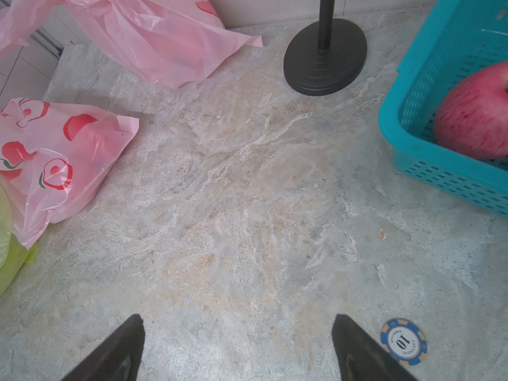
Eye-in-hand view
How far must the jaws travel forward to reach the level of the blue poker chip? Measure in millimetres. Answer: ~80 millimetres
Determine if the blue poker chip is positioned left of the end effector. Answer: No
the move, not forward, that aims the claw at the teal slotted basket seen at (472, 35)? Measure in millimetres. Answer: 289 millimetres right / 139 millimetres up
How far ahead of the fingertips is the teal slotted basket, measured along the gripper's pointing direction? Measure in millimetres. Answer: ~264 millimetres
